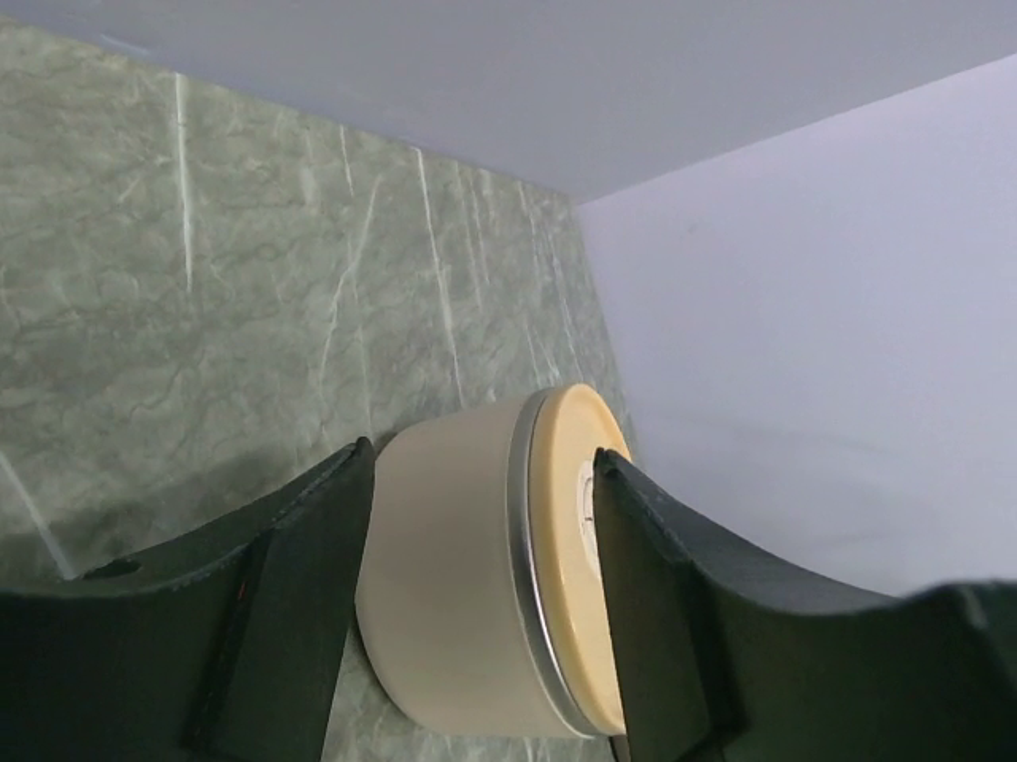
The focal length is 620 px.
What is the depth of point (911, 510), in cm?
61.9
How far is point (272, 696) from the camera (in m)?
0.087
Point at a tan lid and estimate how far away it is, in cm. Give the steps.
Location: (577, 424)
Opposite edges: (575, 697), (580, 384)
Apparent span = √((580 − 575)² + (697 − 384)²) = 313 px
Real span ≈ 9.6 cm
Depth = focal length × real span ÷ apparent span = 620 × 9.6 ÷ 313 = 19.0 cm
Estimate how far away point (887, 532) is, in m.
0.630
